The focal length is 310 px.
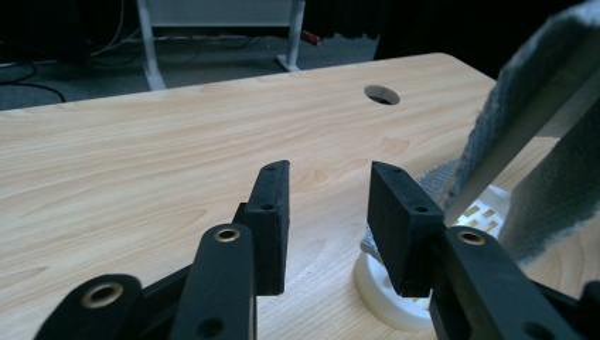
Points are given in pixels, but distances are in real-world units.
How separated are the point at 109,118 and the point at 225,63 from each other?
150.7cm

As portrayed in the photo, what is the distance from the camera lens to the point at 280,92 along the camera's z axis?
0.369 metres

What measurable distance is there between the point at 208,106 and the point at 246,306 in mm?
301

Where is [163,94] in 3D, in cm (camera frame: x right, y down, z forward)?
(-14.6, -8.1, 32.7)

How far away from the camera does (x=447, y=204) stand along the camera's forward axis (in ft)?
0.342

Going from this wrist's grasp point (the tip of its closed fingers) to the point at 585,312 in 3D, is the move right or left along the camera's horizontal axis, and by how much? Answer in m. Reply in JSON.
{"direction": "right", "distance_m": 0.041}

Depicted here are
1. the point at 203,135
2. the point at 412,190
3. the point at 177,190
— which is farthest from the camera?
the point at 203,135

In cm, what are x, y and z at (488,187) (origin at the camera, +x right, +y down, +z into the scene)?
(16.5, 1.5, 26.7)

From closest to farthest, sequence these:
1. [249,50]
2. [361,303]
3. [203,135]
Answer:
[361,303] → [203,135] → [249,50]

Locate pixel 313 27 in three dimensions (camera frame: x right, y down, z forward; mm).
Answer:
(89, -970, 2083)

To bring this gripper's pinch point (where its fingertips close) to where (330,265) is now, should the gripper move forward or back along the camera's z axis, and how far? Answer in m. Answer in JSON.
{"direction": "forward", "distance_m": 0.104}

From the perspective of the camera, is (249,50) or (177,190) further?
(249,50)

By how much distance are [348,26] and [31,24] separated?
69.58 inches

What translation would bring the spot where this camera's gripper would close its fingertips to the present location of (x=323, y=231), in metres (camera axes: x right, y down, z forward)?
(0.008, 0.040, 0.124)

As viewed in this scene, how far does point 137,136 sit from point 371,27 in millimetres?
2340

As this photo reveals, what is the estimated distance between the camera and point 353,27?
220.7cm

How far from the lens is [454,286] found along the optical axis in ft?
0.199

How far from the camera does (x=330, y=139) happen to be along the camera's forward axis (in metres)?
0.321

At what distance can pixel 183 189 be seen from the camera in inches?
9.58

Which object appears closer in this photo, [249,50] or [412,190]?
[412,190]

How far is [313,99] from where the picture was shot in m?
0.372

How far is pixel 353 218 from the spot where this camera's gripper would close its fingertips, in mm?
146

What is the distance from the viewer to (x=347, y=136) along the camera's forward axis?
0.331 m

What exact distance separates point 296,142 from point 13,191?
22.3 centimetres

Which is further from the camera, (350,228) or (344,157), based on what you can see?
(344,157)

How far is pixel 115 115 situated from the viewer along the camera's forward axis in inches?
11.44

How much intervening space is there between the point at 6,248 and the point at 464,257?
25.1 cm
